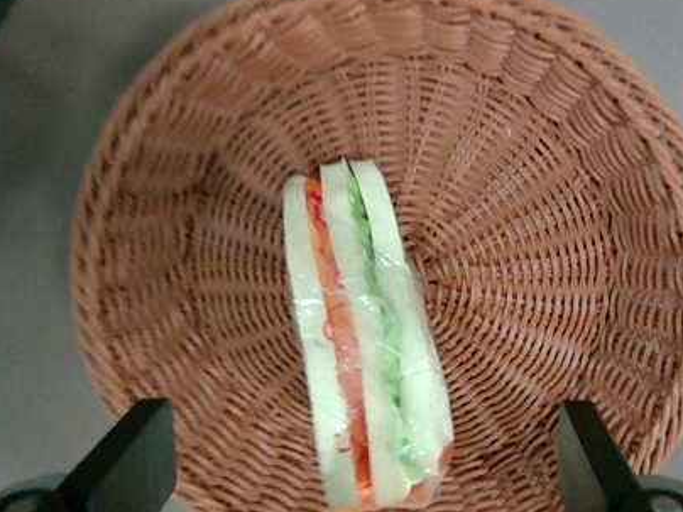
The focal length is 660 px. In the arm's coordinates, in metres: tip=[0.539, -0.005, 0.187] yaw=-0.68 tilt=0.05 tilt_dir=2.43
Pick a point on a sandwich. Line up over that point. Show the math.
Sandwich: pixel (362, 343)
Spot straight below the gripper: (405, 277)
Error right in the picture ≈ -0.016 m
Error up in the picture ≈ -0.020 m
Picture right, in the arm's axes = (cos(yaw), sin(yaw)) = (cos(-0.68), sin(-0.68)) = (0.778, -0.629)
Picture up, in the arm's axes = (-sin(yaw), cos(yaw)) = (0.629, 0.778)
Move = error right * picture right + error up * picture up = -0.016 * (0.778, -0.629) + (-0.020) * (0.629, 0.778) = (-0.025, -0.005) m
New position = tip + move = (0.539, -0.005) + (-0.025, -0.005) = (0.514, -0.010) m
Distance to move = sqrt((-0.025)^2 + (-0.005)^2) = 0.025 m
Already lined up (within 0.02 m)? 0.025 >= 0.02, so no
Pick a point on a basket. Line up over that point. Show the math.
Basket: pixel (585, 208)
Spot straight below the gripper: (405, 277)
Error right in the picture ≈ 0.085 m
Error up in the picture ≈ 0.020 m
Picture right, in the arm's axes = (cos(yaw), sin(yaw)) = (cos(-0.68), sin(-0.68)) = (0.778, -0.629)
Picture up, in the arm's axes = (-sin(yaw), cos(yaw)) = (0.629, 0.778)
Move = error right * picture right + error up * picture up = 0.085 * (0.778, -0.629) + 0.020 * (0.629, 0.778) = (0.079, -0.038) m
New position = tip + move = (0.539, -0.005) + (0.079, -0.038) = (0.618, -0.043) m
Distance to move = sqrt(0.079^2 + (-0.038)^2) = 0.088 m
Already lined up (within 0.02 m)? 0.088 >= 0.02, so no
